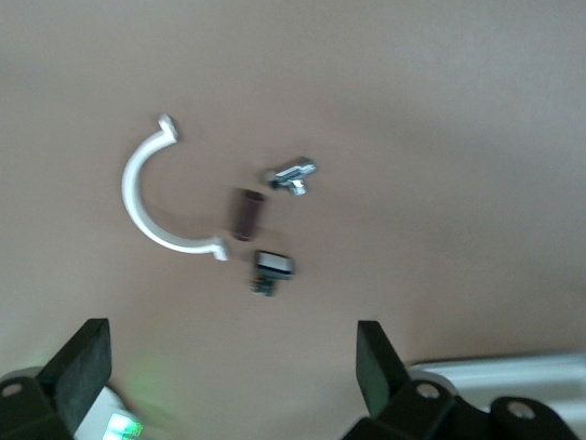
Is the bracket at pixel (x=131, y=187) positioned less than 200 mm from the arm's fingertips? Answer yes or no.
No
